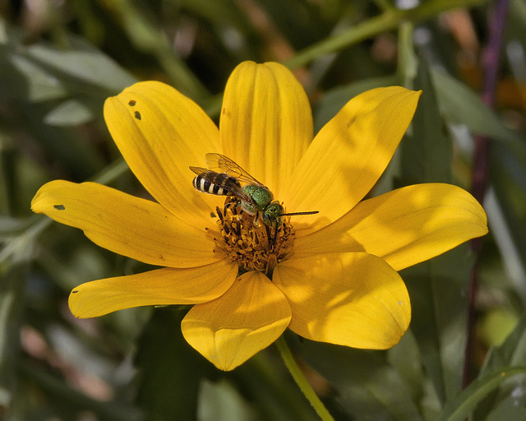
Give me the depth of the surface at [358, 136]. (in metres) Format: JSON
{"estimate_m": 0.097}
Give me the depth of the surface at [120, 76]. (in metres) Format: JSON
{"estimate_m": 0.116}
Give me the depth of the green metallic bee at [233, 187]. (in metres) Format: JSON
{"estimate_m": 0.102}
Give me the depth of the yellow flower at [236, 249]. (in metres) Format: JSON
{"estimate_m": 0.101}
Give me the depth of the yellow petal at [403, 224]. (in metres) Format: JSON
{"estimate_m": 0.092}
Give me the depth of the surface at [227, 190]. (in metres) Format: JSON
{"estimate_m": 0.101}
